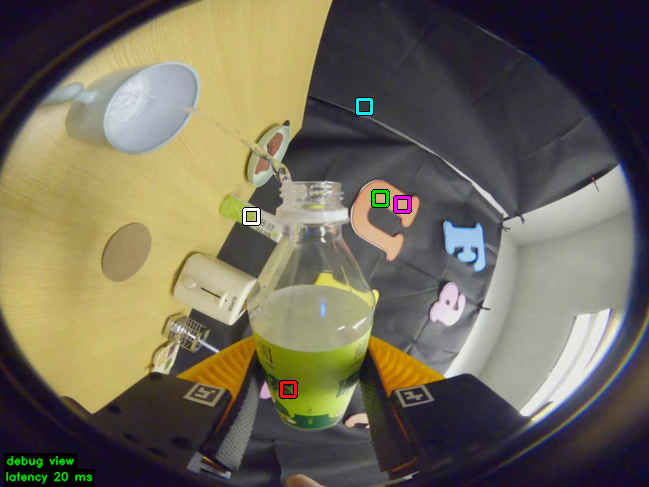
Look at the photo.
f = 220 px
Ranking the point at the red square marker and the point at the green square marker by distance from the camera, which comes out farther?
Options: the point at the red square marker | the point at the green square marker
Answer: the point at the green square marker
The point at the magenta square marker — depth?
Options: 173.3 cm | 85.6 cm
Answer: 85.6 cm
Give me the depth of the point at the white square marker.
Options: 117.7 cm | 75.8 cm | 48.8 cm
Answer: 48.8 cm
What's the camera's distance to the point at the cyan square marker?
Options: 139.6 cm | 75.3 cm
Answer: 75.3 cm
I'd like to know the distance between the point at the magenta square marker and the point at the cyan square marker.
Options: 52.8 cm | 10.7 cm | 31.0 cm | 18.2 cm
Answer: 52.8 cm
